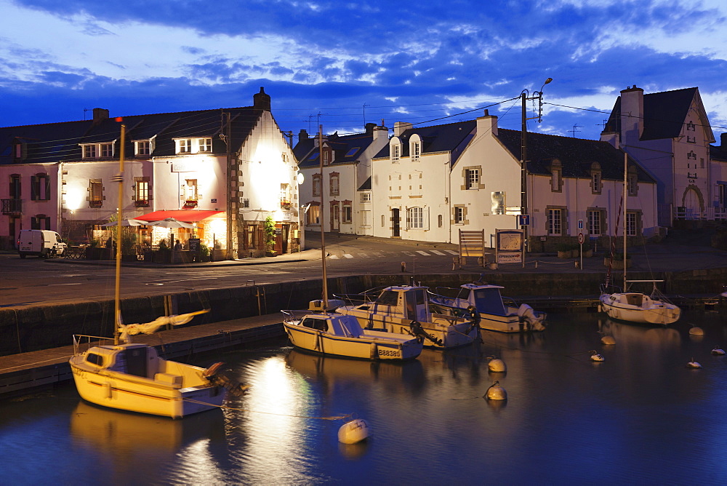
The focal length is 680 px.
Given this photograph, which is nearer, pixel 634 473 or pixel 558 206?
pixel 634 473

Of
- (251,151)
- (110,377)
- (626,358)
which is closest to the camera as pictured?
(110,377)

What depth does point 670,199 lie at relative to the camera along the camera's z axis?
2203 inches

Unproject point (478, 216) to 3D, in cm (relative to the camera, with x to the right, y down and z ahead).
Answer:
(853, -196, 5034)

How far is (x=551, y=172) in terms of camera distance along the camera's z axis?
4825 cm

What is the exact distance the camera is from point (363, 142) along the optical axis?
6366 centimetres

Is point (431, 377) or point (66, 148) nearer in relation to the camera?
point (431, 377)

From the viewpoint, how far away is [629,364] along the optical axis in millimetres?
23109

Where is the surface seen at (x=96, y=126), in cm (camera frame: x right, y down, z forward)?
(-2176, -944, 5538)

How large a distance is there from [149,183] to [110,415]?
3442 centimetres

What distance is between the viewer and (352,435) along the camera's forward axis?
1484 centimetres

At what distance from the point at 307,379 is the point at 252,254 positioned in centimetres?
2648

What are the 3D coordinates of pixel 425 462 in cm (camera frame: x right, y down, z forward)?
(127, 448, 1390)

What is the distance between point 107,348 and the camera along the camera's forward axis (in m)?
16.9

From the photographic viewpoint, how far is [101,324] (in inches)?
854

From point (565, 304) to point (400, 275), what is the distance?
27.8 ft

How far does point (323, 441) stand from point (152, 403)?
4.18 meters

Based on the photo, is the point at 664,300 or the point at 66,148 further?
the point at 66,148

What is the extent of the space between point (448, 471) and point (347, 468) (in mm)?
2009

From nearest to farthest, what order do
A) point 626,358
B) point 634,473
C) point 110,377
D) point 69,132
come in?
point 634,473
point 110,377
point 626,358
point 69,132

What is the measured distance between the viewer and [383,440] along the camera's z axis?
1523cm

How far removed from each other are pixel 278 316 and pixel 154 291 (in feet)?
16.8

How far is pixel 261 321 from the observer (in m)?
26.9
